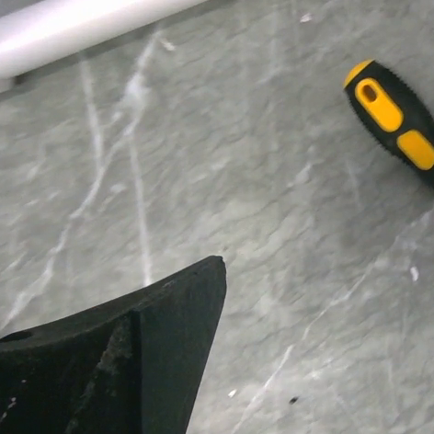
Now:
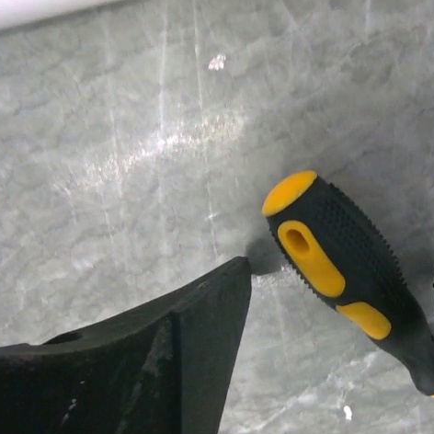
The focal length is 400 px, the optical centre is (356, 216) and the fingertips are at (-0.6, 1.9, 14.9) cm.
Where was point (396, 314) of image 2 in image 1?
out of view
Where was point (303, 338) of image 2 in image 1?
[374, 206]
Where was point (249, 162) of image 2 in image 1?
[328, 76]
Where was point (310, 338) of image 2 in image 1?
[379, 206]
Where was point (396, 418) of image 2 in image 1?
out of view
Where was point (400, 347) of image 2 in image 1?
out of view
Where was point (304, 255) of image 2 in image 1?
[373, 102]
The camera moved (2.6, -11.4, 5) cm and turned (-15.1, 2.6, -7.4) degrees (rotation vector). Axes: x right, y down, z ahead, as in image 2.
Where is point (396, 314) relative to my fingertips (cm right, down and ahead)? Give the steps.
Match in image 1: out of view, so can't triangulate
Depth by eye ≈ 13.4 cm
Right of the camera = (x − centre x) × depth / focal length = (396 − 356) × 13.4 / 400 = 1.3 cm
Down from the camera = (y − centre y) × depth / focal length = (314 − 216) × 13.4 / 400 = 3.3 cm
From the fingertips = (right, down, depth) − fingertips = (1.3, 3.3, 13.4) − (-0.6, 1.9, 14.9) = (1.9, 1.4, -1.5) cm
Between the fingers? yes
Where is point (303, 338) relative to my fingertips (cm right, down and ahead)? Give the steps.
Match in image 1: (374, 206)
Lens distortion: small
Corrected for the turn = (374, 206) rotated by (15.1, -2.6, 7.4) degrees = (364, 99)
Shift in y = 99 − 338 = -239 px
Pixels from centre = 99 − 216 = -117 px
Depth = (focal length × move down − pixels from centre × move ahead) / shift = (400 × (-11.4) − (-117) × 5) / (-239) = (-4560 − (-585)) / (-239) = -3975 / (-239) = 16.6 cm
Right of the camera = (x − centre x) × depth / focal length = (303 − 356) × 16.6 / 400 = -2.2 cm
Down from the camera = (y − centre y) × depth / focal length = (338 − 216) × 16.6 / 400 = 5.1 cm
From the fingertips = (right, down, depth) − fingertips = (-2.2, 5.1, 16.6) − (-0.6, 1.9, 14.9) = (-1.6, 3.2, 1.7) cm
Between the fingers? no
